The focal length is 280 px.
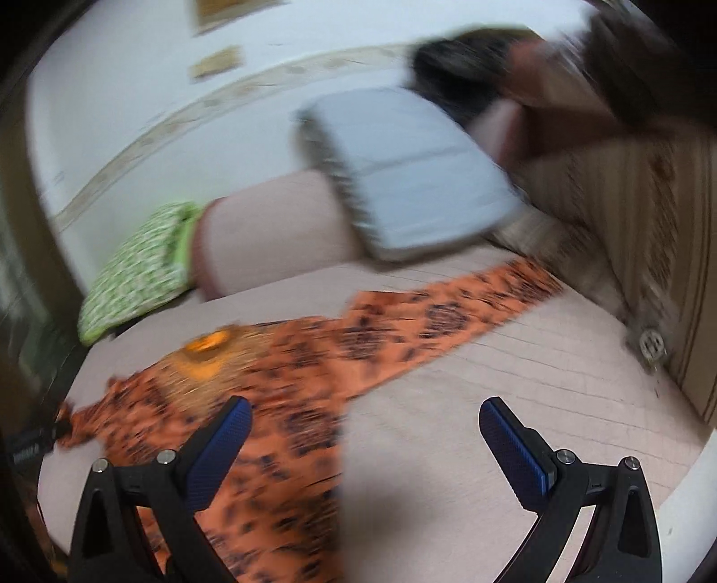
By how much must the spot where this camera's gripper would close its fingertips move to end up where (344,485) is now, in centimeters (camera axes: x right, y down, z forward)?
(-1.9, 13.8, 11.8)

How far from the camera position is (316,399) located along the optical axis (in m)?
0.334

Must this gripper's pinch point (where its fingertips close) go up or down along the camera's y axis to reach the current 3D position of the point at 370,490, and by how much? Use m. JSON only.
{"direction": "down", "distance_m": 0.138}

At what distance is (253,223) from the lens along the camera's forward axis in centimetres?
66.3

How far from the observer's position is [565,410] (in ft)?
0.823

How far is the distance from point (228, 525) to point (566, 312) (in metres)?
0.552

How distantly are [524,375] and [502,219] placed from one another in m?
0.404

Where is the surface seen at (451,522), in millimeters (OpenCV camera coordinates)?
(82, 189, 193)

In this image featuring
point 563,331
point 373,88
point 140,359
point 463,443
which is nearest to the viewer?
point 463,443

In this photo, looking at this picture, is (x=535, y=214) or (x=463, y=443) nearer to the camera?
(x=463, y=443)

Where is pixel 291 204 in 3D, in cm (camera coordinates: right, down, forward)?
(-18.0, -28.2, 65.6)

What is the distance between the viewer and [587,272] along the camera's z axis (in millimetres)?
392

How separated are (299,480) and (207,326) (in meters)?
0.449

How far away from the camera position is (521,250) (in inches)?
20.24

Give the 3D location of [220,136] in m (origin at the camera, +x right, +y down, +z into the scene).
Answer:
(-0.498, -0.629, 0.735)

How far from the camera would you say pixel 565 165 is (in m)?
0.422

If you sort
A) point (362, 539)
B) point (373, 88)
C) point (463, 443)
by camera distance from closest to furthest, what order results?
point (362, 539)
point (463, 443)
point (373, 88)

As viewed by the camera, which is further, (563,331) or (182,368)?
(182,368)

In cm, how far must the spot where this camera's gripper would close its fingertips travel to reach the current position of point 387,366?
24.3

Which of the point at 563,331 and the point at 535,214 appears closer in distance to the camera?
the point at 563,331

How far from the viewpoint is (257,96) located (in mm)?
676

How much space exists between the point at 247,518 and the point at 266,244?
622 mm

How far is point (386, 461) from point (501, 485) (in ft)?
0.402

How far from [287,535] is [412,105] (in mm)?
924

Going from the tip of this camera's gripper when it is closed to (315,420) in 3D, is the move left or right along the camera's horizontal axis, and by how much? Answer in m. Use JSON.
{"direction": "left", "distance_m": 0.056}

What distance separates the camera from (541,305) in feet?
1.293

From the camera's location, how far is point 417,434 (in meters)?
0.281
